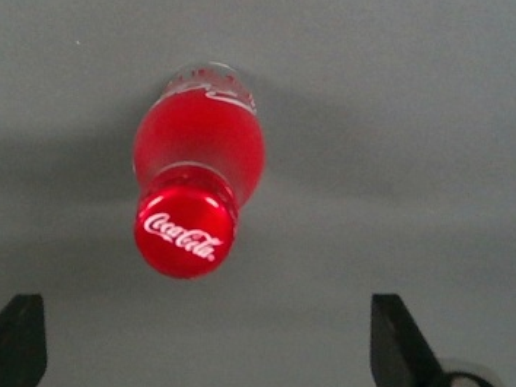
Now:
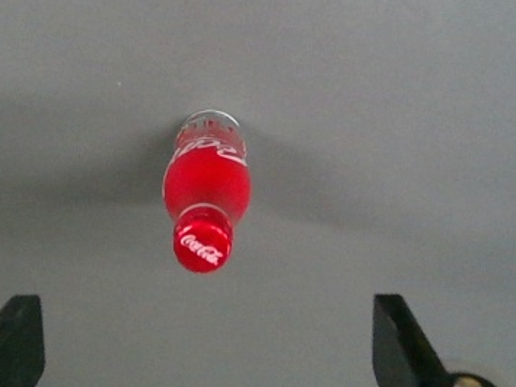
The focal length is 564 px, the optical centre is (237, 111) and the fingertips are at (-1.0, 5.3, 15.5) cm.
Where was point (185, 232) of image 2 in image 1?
[153, 209]
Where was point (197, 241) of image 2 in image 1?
[174, 223]
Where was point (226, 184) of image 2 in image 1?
[222, 135]
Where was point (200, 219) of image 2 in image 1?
[177, 184]
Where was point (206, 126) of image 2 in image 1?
[194, 74]
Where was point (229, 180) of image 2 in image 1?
[226, 129]
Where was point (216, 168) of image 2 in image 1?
[205, 113]
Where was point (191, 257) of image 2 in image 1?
[167, 251]
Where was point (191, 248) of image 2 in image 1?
[165, 236]
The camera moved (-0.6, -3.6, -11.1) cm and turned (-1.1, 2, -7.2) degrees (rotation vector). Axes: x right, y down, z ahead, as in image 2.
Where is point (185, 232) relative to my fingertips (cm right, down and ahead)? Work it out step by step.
In image 1: (153, 209)
Lens distortion: small
Corrected for the turn = (153, 209) rotated by (1.1, -2, 7.2) degrees = (122, 186)
Disparity in x = 122 - 185 = -63 px
Pixels from centre = 122 - 237 = -115 px
Depth = (focal length * move right - pixels from centre * move ahead) / disparity = (564 * (-0.6) - (-115) * (-11.1)) / (-63) = (-338.4 - 1276.5) / (-63) = -1614.9 / (-63) = 25.6 cm
Right of the camera = (x - centre x) * depth / focal length = (185 - 237) * 25.6 / 564 = -2.4 cm
Down from the camera = (y - centre y) * depth / focal length = (232 - 111) * 25.6 / 564 = 5.5 cm
From the fingertips = (right, down, depth) - fingertips = (-2.4, 5.5, 25.6) - (-1.0, 5.3, 15.5) = (-1.4, 0.2, 10.1) cm
Between the fingers? no
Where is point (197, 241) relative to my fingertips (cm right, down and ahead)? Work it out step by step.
In image 1: (174, 223)
Lens distortion: small
Corrected for the turn = (174, 223) rotated by (1.1, -2, 7.2) degrees = (141, 202)
Disparity in x = 141 - 197 = -56 px
Pixels from centre = 141 - 237 = -96 px
Depth = (focal length * move right - pixels from centre * move ahead) / disparity = (564 * (-0.6) - (-96) * (-11.1)) / (-56) = (-338.4 - 1065.6) / (-56) = -1404 / (-56) = 25.1 cm
Right of the camera = (x - centre x) * depth / focal length = (197 - 237) * 25.1 / 564 = -1.8 cm
Down from the camera = (y - centre y) * depth / focal length = (241 - 111) * 25.1 / 564 = 5.8 cm
From the fingertips = (right, down, depth) - fingertips = (-1.8, 5.8, 25.1) - (-1.0, 5.3, 15.5) = (-0.8, 0.5, 9.6) cm
Between the fingers? no
